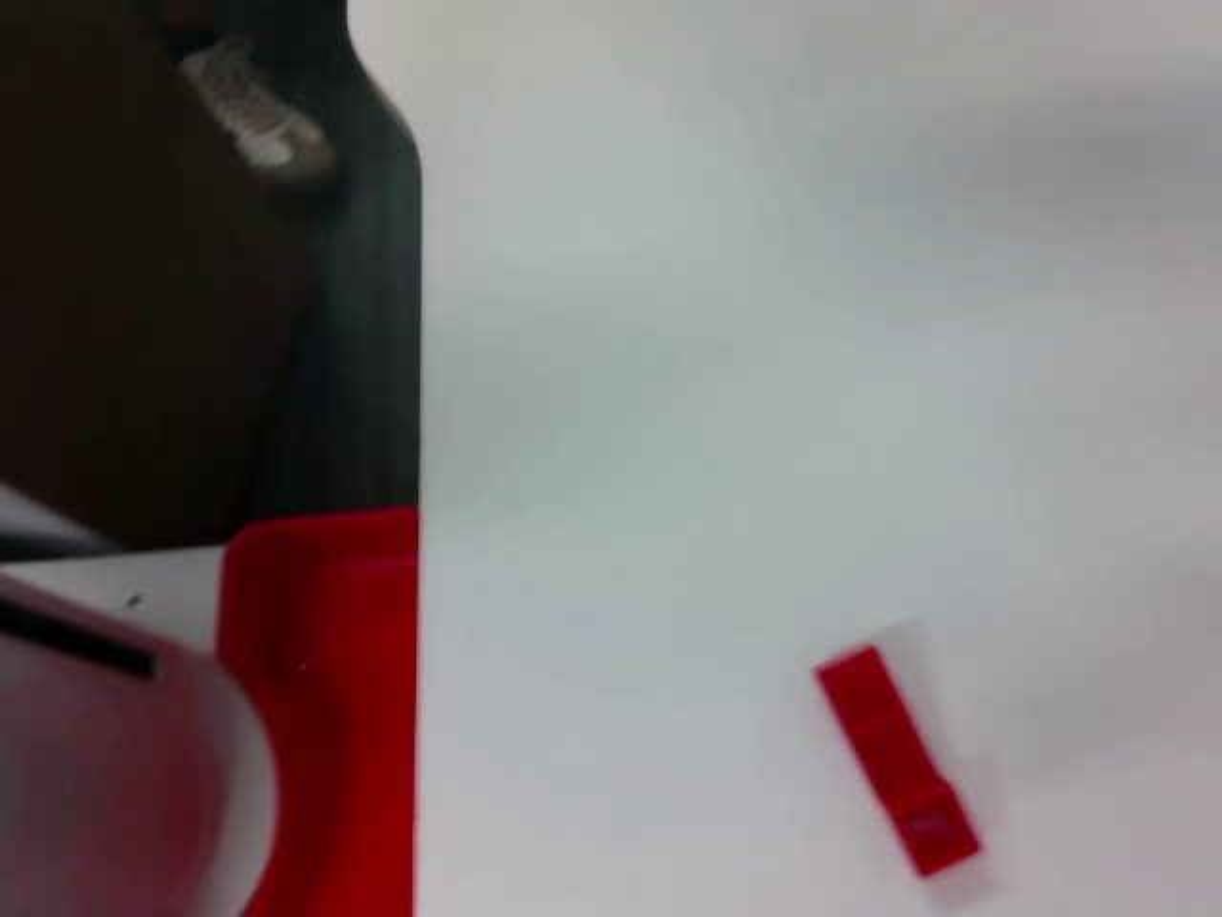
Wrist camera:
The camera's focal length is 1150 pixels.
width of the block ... 0.015 metres
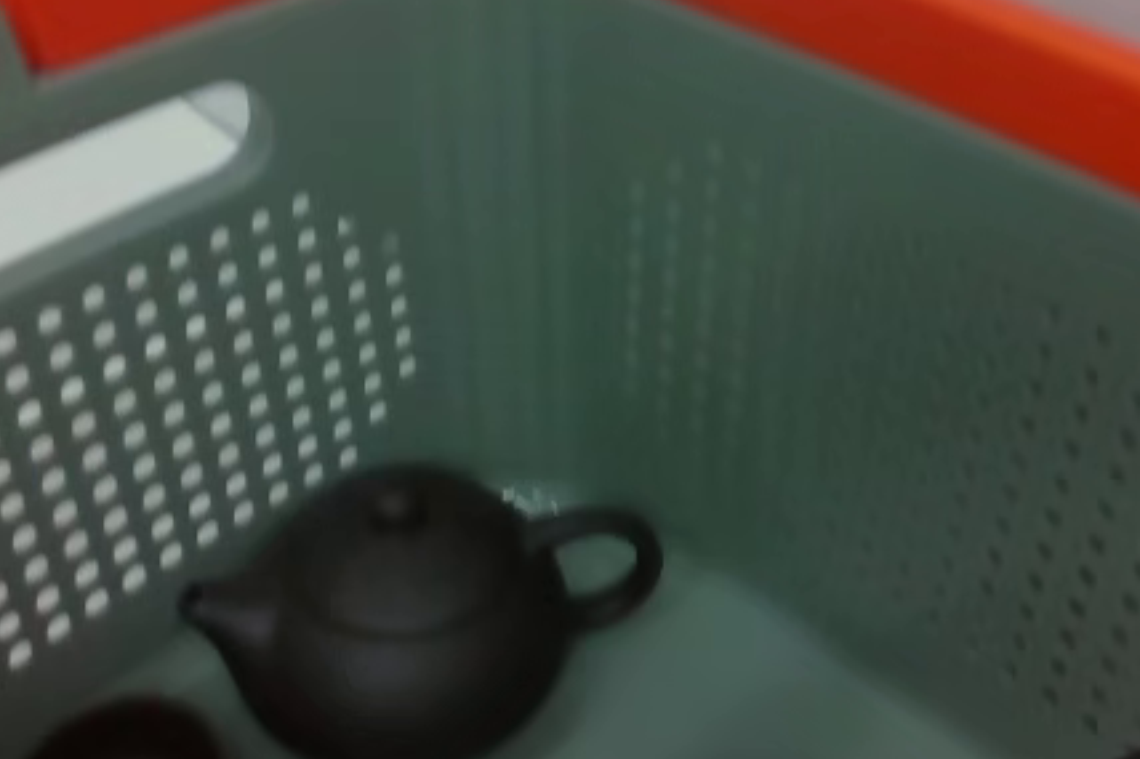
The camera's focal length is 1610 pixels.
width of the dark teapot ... 0.083 metres
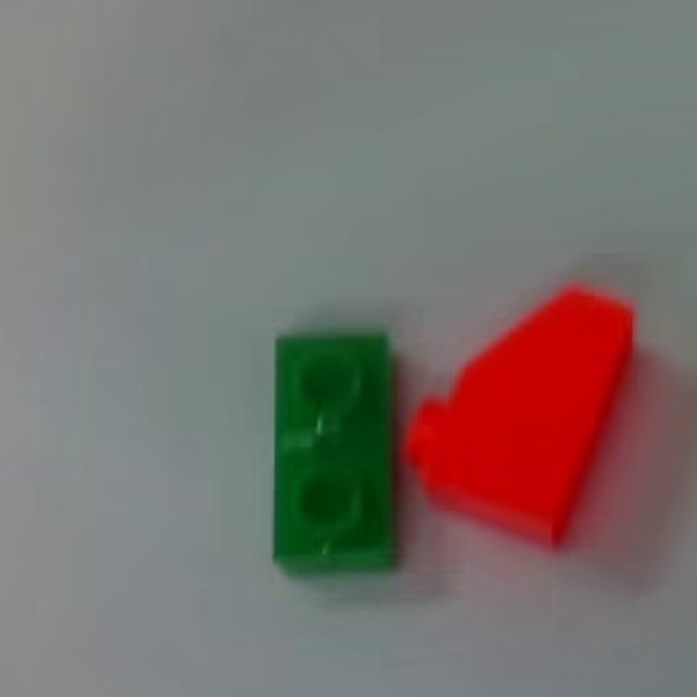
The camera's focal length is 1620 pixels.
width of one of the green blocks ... 0.016 metres
